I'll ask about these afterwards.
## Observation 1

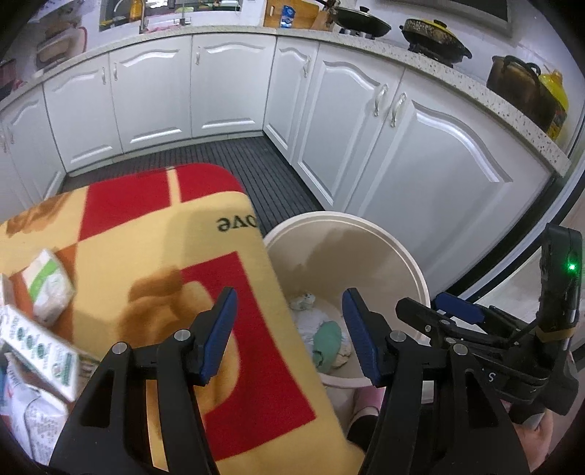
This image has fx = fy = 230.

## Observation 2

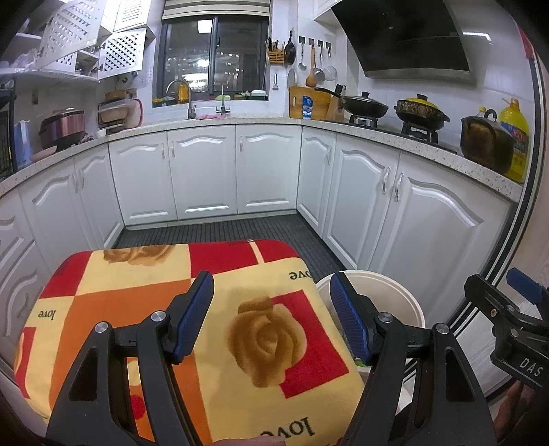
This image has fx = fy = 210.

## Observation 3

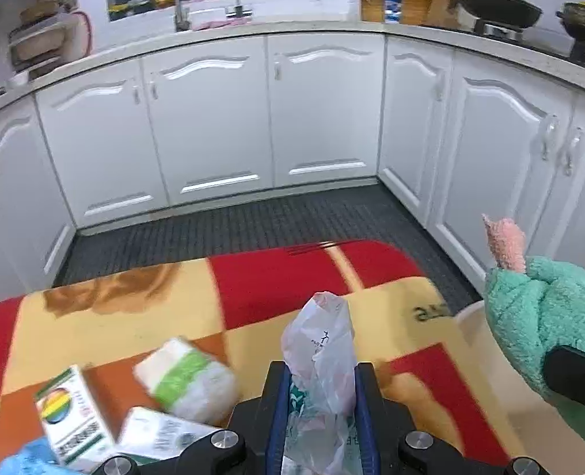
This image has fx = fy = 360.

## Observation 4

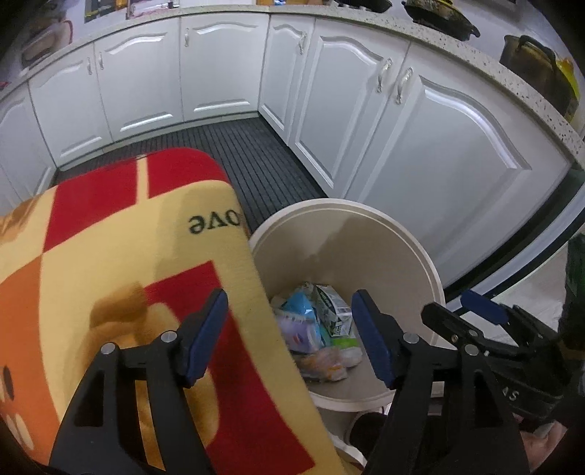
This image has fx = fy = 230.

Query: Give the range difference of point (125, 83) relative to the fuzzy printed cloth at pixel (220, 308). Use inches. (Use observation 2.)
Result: 37.2
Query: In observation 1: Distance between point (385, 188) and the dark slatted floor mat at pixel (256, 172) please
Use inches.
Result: 28.4
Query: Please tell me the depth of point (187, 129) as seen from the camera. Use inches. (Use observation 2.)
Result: 46.7
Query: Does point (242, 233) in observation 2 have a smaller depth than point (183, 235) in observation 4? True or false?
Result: false
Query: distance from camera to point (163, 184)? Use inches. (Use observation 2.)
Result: 51.8
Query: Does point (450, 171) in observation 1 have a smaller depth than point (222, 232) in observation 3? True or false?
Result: true
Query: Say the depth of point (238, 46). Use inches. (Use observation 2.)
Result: 58.9
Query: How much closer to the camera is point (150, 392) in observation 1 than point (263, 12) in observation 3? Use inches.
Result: 55.5
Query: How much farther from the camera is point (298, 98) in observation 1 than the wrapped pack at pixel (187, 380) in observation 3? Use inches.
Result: 26.2
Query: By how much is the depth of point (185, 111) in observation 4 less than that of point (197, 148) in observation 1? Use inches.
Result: 6.6
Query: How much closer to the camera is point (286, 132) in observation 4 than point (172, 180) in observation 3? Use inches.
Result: 14.8
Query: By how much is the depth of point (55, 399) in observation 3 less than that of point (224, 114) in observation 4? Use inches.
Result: 38.0
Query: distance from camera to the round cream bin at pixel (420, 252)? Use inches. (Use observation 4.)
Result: 11.0
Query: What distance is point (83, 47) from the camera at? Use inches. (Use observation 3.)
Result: 54.6
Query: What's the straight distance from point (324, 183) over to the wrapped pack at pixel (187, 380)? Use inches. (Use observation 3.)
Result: 54.6
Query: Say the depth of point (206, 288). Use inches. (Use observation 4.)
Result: 5.6
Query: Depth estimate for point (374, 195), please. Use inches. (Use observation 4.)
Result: 25.6
